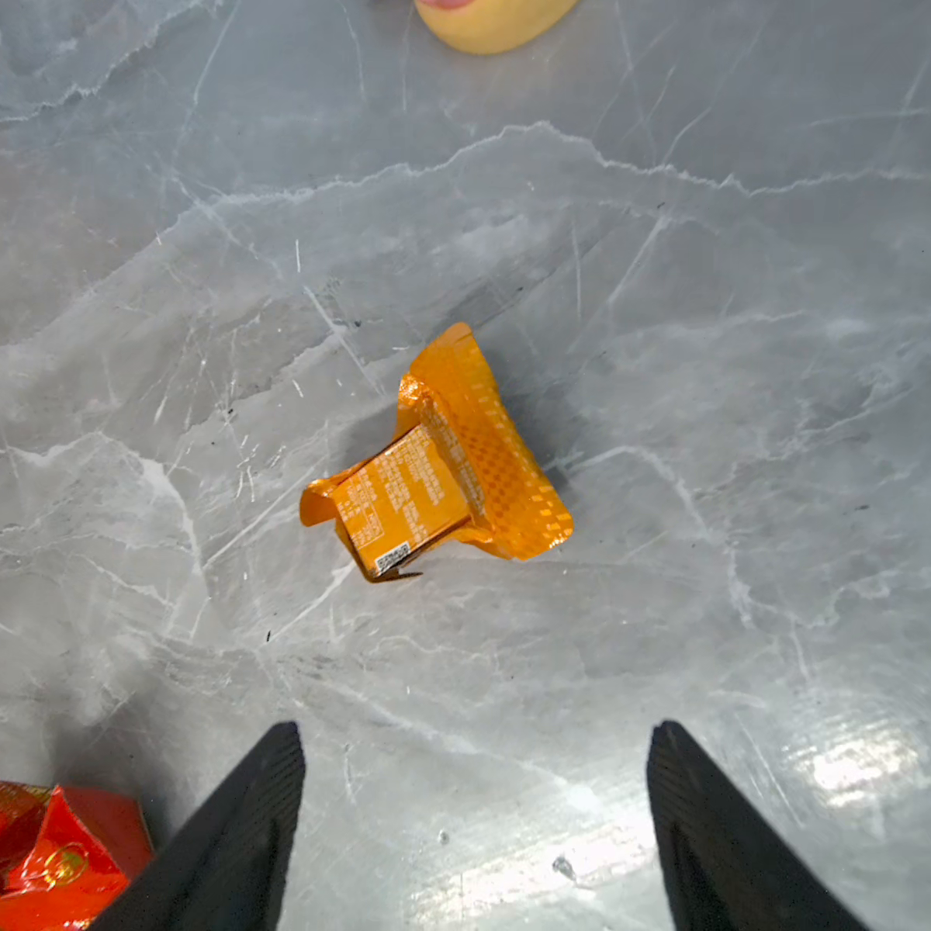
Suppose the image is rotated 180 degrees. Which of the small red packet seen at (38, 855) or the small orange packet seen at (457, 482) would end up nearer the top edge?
the small red packet
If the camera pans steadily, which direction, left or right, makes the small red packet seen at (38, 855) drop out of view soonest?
right
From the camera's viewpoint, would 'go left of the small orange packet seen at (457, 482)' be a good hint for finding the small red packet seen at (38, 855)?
yes
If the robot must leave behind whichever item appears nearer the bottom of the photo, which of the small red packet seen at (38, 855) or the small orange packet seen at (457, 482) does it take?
the small orange packet
